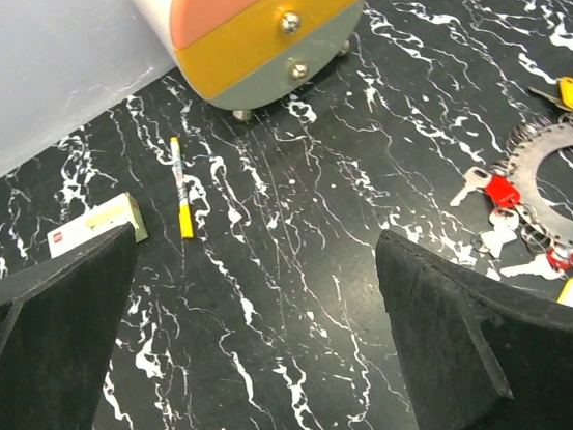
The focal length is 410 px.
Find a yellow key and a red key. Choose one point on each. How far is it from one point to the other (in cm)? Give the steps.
Yellow key: pixel (572, 95), depth: about 43.3 cm
Red key: pixel (504, 194), depth: about 41.4 cm
Difference in the image plane: about 13.7 cm
Depth difference = 43.3 - 41.4 = 1.9 cm
Total distance = sqrt(difference in the image plane^2 + depth difference^2) = sqrt(13.7^2 + 1.9^2) = 13.8 cm
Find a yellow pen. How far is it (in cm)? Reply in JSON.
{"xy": [183, 217], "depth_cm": 49.3}
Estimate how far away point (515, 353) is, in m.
0.067
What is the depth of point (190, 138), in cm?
54.3
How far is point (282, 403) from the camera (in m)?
0.400
